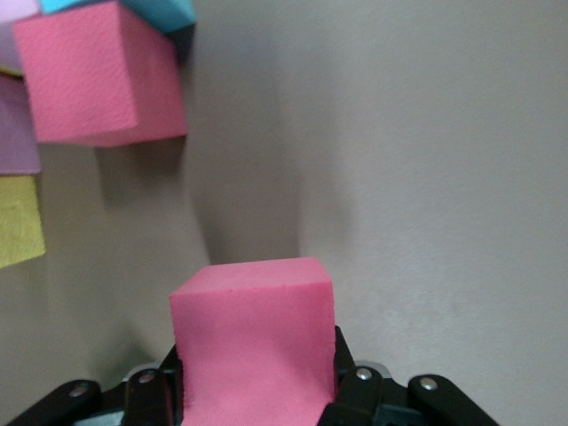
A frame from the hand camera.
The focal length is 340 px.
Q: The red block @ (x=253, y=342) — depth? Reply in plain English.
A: That's 0.125 m.
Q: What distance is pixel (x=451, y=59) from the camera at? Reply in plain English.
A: I'd estimate 0.204 m.
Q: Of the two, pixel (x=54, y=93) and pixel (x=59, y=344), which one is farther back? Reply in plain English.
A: Probably pixel (x=59, y=344).
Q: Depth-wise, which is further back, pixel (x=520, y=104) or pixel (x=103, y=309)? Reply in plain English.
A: Pixel (x=103, y=309) is more distant.
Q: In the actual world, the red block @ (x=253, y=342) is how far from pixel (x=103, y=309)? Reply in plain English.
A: About 0.185 m, straight-line.
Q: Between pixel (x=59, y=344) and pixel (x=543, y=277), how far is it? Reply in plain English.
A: Close to 0.351 m.
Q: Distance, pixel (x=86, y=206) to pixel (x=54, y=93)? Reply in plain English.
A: I get 0.095 m.
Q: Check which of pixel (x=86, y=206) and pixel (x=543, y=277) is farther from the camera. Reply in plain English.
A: Pixel (x=86, y=206) is further away.
